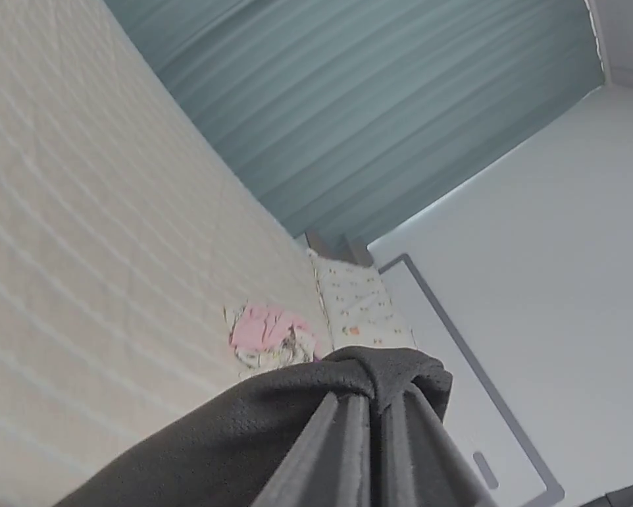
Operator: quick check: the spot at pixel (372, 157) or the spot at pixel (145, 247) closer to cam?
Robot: The spot at pixel (145, 247).
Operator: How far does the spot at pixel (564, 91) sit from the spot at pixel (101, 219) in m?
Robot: About 2.73 m.
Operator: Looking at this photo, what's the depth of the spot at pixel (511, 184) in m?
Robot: About 1.87 m.
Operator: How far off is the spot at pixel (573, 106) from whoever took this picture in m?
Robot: About 1.94 m.
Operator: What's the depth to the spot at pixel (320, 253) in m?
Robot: About 2.10 m.
